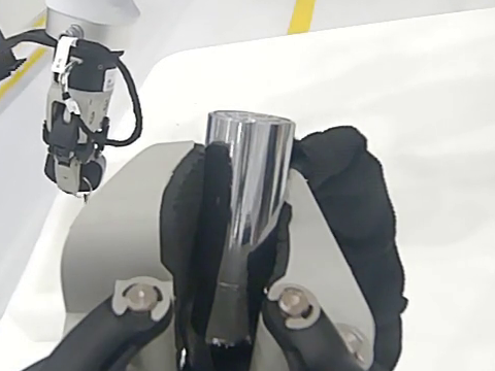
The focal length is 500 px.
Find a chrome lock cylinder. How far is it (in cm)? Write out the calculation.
Position in the image: (248, 191)
Endpoints: (226, 345), (252, 113)
Apparent size = √((252 - 226)² + (345 - 113)²) = 233 px
Actual size ≈ 5.2 cm
Distance from the camera = focal length × actual size / apparent size = 500 × 5.2 / 233 = 11.2 cm
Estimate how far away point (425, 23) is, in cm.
70.6
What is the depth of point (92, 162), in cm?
47.3
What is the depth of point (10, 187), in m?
1.921
